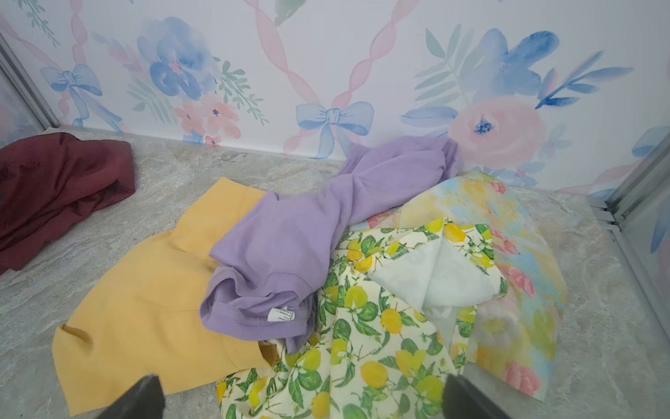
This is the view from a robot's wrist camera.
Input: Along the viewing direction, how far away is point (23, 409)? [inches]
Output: 11.3 inches.
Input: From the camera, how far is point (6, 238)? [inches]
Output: 15.7 inches.
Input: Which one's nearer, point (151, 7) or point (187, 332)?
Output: Point (187, 332).
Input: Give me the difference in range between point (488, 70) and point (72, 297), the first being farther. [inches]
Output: 3.9 inches.
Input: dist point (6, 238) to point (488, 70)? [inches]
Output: 29.9 inches.
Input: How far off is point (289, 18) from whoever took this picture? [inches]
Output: 18.2 inches.
